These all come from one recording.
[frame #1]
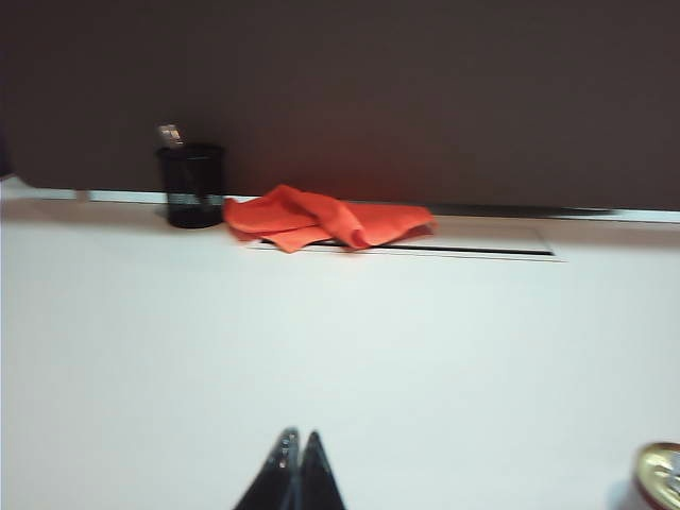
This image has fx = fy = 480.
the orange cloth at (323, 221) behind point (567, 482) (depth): 14.7 in
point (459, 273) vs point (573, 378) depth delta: 6.9 in
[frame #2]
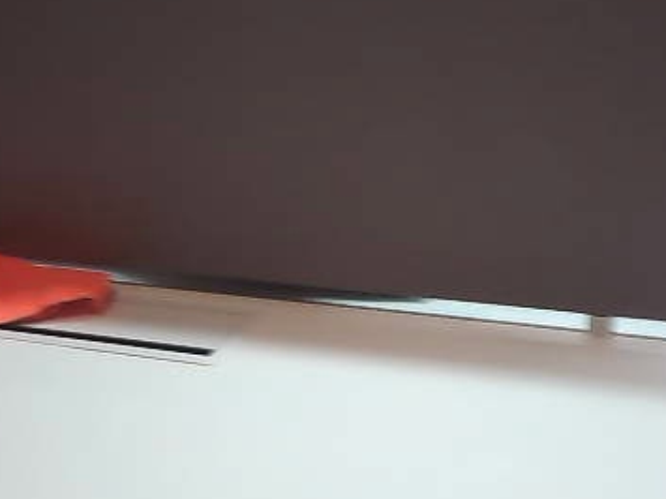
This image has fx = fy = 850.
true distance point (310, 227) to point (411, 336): 5.7 in
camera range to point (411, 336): 30.5 in
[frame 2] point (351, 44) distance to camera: 29.3 in
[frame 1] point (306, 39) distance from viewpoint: 25.7 in
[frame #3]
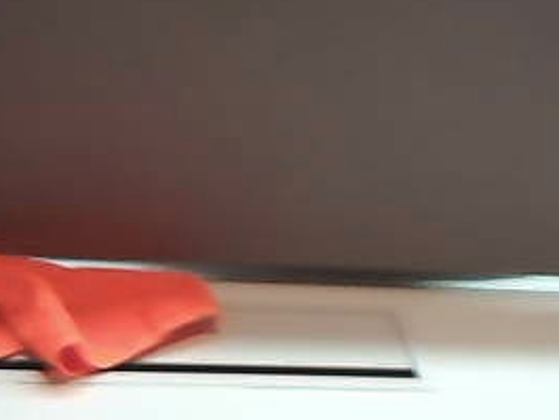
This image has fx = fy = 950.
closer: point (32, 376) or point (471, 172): point (32, 376)
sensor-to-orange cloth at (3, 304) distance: 27.8 in
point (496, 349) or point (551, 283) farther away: point (551, 283)
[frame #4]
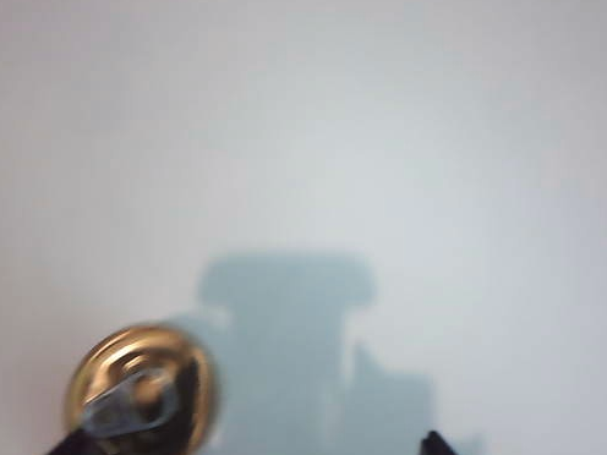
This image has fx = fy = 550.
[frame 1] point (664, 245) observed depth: 25.6 in
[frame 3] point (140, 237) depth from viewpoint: 31.0 in
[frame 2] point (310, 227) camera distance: 32.2 in
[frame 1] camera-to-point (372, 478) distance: 11.9 in
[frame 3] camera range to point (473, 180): 31.2 in
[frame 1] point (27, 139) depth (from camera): 29.6 in
